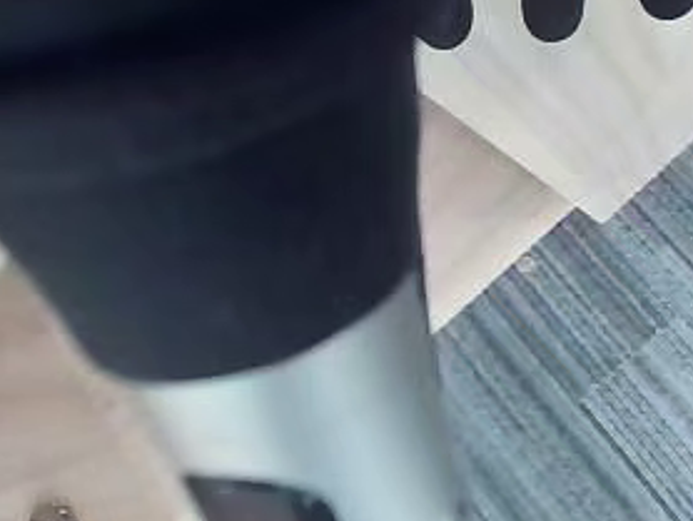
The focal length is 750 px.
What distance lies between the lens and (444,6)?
60 mm

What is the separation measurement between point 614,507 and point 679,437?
72 millimetres

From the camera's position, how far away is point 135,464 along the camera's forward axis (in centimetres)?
63.4

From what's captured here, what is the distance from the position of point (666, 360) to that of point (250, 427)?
0.537 meters

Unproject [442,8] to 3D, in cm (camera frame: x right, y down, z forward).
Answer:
(0.8, -2.1, 5.9)

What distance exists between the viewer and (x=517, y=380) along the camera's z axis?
1.936 ft

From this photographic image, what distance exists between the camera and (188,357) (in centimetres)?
6.3

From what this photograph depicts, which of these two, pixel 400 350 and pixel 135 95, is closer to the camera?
pixel 135 95

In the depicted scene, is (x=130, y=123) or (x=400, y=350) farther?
(x=400, y=350)

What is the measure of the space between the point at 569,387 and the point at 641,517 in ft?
0.345

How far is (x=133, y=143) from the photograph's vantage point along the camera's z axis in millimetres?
53

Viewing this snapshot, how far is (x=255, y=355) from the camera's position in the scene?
2.56 inches

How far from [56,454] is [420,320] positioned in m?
0.561

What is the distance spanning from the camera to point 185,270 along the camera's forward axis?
0.060 meters

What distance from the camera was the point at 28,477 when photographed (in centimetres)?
55.5

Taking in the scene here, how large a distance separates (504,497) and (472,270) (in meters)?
0.180

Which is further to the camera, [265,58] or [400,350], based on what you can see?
[400,350]

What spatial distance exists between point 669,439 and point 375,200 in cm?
54.4

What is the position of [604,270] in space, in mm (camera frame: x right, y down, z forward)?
(200, 8, 564)

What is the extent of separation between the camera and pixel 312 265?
0.064 metres

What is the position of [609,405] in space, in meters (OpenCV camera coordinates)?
(0.199, 0.110, 0.557)
